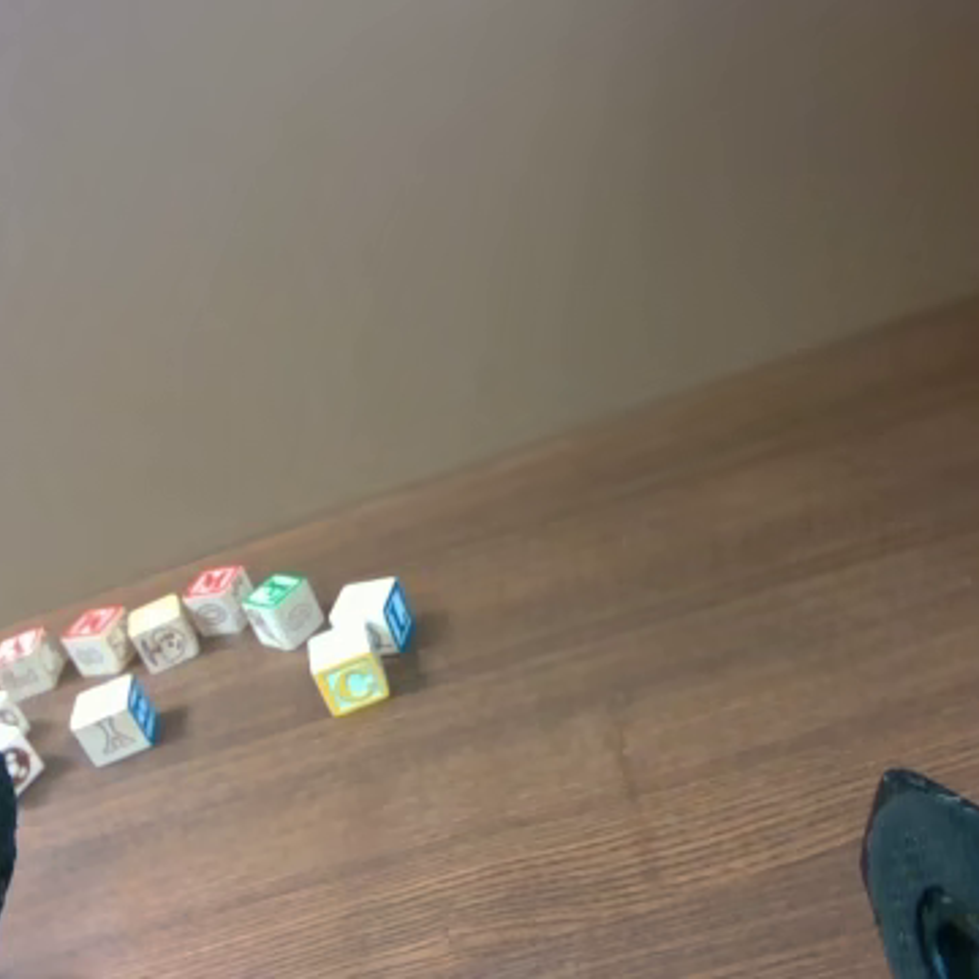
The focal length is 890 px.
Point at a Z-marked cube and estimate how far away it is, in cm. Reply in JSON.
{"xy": [112, 722], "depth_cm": 44.2}
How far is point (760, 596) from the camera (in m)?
0.405
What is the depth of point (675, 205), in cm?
57.9
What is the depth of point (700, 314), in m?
0.613
